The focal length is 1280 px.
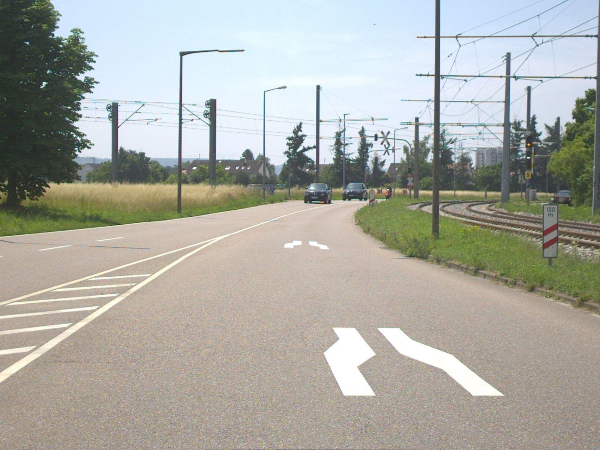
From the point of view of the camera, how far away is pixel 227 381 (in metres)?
10.6

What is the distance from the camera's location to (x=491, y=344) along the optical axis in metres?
13.6

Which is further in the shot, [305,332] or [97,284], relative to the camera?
[97,284]

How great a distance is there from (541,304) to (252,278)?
21.1ft

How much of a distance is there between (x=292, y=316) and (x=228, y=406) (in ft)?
22.7

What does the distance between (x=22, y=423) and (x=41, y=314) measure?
7566 mm

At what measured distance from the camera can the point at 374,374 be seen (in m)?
11.3

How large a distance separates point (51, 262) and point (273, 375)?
15997 millimetres

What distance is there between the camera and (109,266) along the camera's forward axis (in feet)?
83.9

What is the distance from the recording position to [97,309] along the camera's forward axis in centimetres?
1680

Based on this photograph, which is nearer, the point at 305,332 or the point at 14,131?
the point at 305,332

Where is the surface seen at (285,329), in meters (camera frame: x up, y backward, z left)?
(-1.20, -14.78, 0.17)

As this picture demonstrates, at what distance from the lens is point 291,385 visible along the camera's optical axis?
34.7ft

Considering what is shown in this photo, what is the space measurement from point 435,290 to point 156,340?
8.27 m

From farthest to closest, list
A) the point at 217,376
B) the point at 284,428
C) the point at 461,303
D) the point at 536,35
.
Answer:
the point at 536,35, the point at 461,303, the point at 217,376, the point at 284,428

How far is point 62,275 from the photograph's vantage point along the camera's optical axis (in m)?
23.0

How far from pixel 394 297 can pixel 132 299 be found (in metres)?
3.91

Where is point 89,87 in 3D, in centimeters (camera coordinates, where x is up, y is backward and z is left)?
(576, -5411, 885)

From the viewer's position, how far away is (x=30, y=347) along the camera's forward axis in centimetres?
1273

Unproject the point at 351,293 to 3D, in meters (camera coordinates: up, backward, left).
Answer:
(-1.07, -20.20, -0.81)

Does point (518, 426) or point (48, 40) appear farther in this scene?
point (48, 40)

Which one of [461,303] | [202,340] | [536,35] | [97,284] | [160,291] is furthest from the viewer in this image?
[536,35]

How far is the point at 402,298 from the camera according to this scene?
63.0 ft
